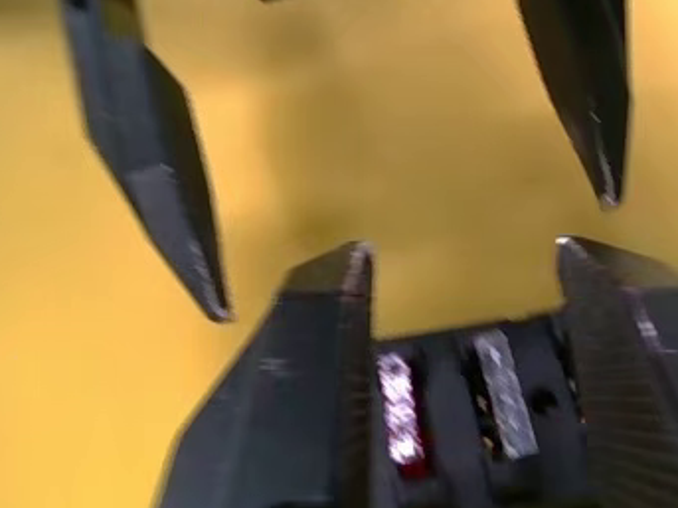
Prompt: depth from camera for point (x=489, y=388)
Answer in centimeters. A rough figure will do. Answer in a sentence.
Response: Measured from the camera, point (x=489, y=388) is 14 cm away.

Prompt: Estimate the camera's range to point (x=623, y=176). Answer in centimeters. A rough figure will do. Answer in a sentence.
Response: Point (x=623, y=176) lies at roughly 14 cm from the camera.

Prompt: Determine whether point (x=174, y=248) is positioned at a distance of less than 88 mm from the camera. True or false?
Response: false

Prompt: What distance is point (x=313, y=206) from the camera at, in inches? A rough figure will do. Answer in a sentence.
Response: Along the camera's viewing axis, point (x=313, y=206) is 8 in out.

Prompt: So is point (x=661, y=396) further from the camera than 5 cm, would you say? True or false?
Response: true

